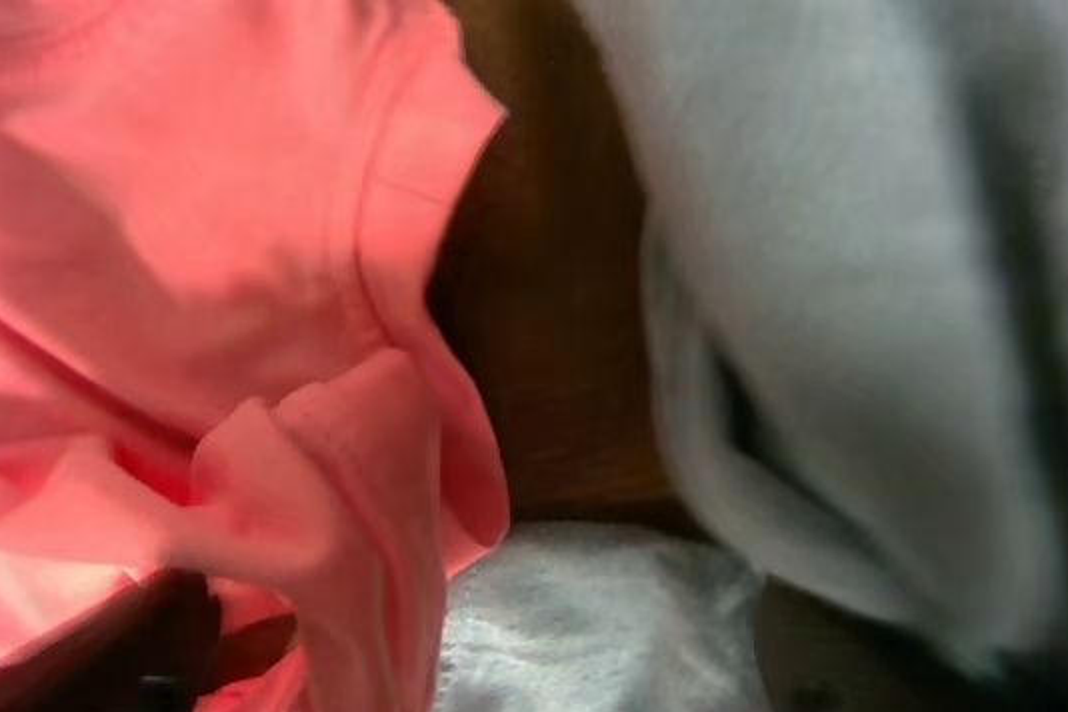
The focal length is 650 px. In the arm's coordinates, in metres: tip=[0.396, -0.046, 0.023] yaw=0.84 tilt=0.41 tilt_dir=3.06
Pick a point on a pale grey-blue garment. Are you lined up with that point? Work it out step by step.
Pale grey-blue garment: pixel (599, 631)
Spot straight below the gripper: (524, 526)
Error right in the picture ≈ 0.015 m
Error up in the picture ≈ -0.019 m
Picture right, in the arm's axes = (cos(yaw), sin(yaw)) = (cos(0.84), sin(0.84)) = (0.667, 0.745)
Picture up, in the arm's axes = (-sin(yaw), cos(yaw)) = (-0.745, 0.667)
Move = error right × picture right + error up × picture up = 0.015 × (0.667, 0.745) + (-0.019) × (-0.745, 0.667) = (0.024, -0.001) m
Target = tip + move = (0.396, -0.046) + (0.024, -0.001) = (0.420, -0.047) m
Length of the move = √(0.024² + (-0.001)²) = 0.024 m
Lined up (within 0.02 m)? 0.024 ≥ 0.02, so no
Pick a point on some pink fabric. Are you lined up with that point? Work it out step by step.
Pink fabric: pixel (163, 389)
Spot straight below the gripper: (524, 526)
Error right in the picture ≈ -0.069 m
Error up in the picture ≈ 0.025 m
Picture right, in the arm's axes = (cos(yaw), sin(yaw)) = (cos(0.84), sin(0.84)) = (0.667, 0.745)
Picture up, in the arm's axes = (-sin(yaw), cos(yaw)) = (-0.745, 0.667)
Move = error right × picture right + error up × picture up = -0.069 × (0.667, 0.745) + 0.025 × (-0.745, 0.667) = (-0.065, -0.035) m
Target = tip + move = (0.396, -0.046) + (-0.065, -0.035) = (0.331, -0.081) m
Length of the move = √((-0.065)² + (-0.035)²) = 0.074 m
Lined up (within 0.02 m)? 0.074 ≥ 0.02, so no
